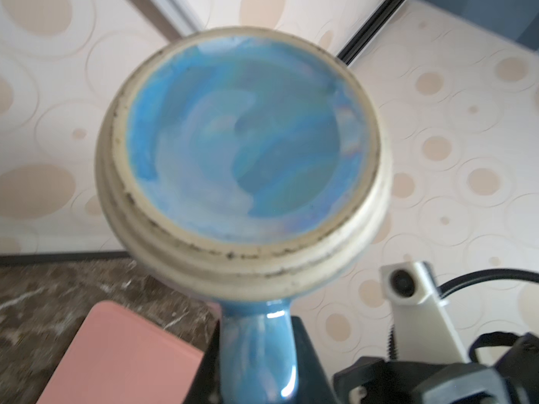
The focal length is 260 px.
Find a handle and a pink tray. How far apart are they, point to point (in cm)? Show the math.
Handle: at (258, 359), depth ≈ 6.0 cm
Pink tray: at (125, 370), depth ≈ 38.7 cm
Offset in the image plane ≈ 29.8 cm
Depth offset = 38.7 - 6.0 = 32.7 cm
Distance = √(offset in the image plane² + depth offset²) = √(29.8² + 32.7²) = 44.2 cm
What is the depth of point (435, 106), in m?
0.619
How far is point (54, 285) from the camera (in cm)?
40.9
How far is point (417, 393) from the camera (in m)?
0.128
